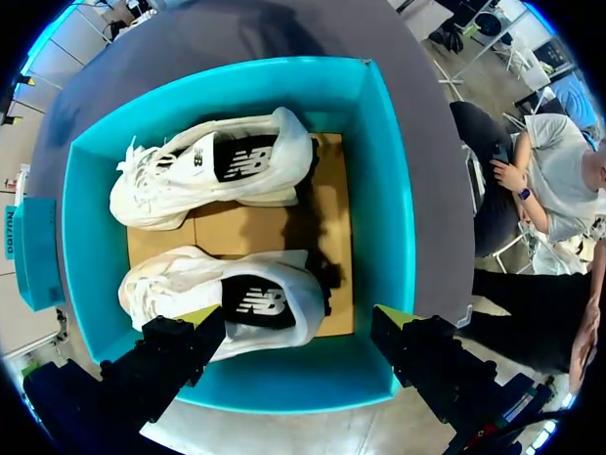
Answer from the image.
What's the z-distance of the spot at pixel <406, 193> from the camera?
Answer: 12.6 cm
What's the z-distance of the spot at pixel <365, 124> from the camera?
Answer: 17.1 cm
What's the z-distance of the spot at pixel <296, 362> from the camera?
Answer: 20.2 cm
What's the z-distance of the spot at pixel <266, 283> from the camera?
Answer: 21.3 cm
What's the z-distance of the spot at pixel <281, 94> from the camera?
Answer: 17.0 cm
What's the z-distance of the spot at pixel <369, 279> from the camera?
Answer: 19.9 cm
